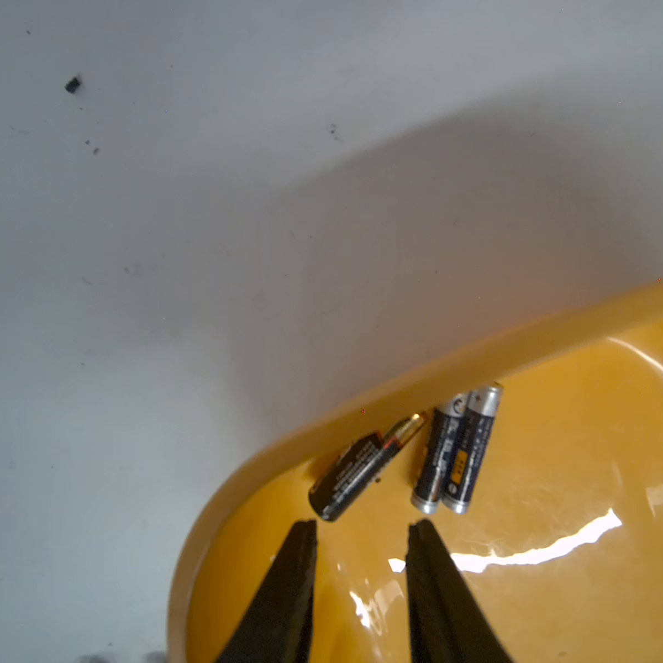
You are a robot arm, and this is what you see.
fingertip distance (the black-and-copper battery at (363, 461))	0.031 m.
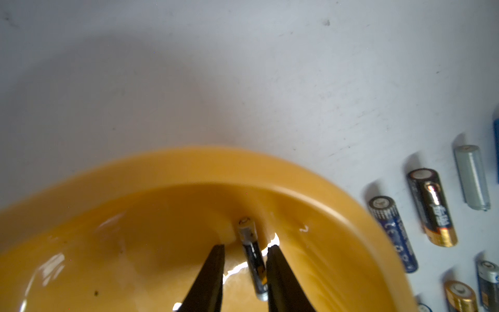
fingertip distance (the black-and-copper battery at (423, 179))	0.112 m.
